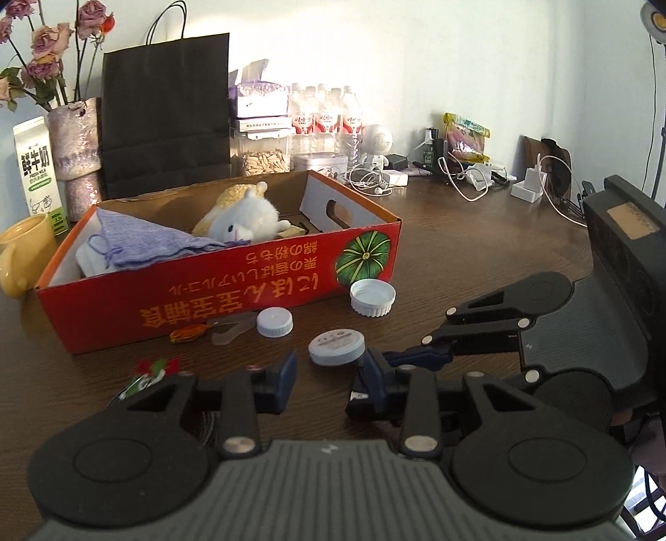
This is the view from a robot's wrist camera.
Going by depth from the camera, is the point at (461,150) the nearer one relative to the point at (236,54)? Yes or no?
No.
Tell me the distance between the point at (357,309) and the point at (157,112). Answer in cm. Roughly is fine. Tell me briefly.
Straight line: 50 centimeters.
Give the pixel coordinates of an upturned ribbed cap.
(371,298)
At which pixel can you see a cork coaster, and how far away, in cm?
I'd need a view that shows the cork coaster, and this one doesn't.
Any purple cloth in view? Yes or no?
Yes.
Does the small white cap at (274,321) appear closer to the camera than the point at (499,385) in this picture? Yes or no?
No.
